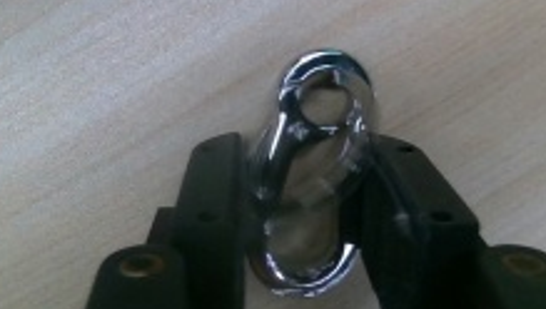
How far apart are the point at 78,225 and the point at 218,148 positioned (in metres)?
0.036

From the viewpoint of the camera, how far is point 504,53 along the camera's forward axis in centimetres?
11.3

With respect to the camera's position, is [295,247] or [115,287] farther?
[295,247]

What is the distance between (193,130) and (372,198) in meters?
0.040

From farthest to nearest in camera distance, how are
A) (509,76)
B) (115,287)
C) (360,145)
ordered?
1. (509,76)
2. (360,145)
3. (115,287)

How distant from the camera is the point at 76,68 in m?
0.107

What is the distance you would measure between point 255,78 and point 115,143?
0.103ft

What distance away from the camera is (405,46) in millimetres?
112

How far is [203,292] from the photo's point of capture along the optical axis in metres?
0.075

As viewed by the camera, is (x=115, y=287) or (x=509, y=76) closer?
(x=115, y=287)

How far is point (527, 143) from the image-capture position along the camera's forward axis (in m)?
0.116

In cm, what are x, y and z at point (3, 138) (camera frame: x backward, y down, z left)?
(-10.8, -0.3, 5.5)

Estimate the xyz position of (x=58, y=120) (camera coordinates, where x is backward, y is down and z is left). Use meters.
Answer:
(-0.108, -0.007, 0.044)

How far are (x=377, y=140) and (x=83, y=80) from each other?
0.195 ft

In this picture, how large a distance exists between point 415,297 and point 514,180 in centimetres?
5.2

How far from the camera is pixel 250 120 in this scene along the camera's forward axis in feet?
0.325

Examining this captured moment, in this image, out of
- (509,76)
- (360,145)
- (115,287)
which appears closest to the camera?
(115,287)

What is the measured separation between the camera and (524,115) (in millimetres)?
115

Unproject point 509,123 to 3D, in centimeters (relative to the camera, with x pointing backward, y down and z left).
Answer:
(-11.5, -0.7, -4.9)

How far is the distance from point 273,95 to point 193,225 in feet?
0.113

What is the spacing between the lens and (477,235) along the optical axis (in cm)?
7.6

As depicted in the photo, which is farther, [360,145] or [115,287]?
[360,145]

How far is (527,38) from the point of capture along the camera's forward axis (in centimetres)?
11.3
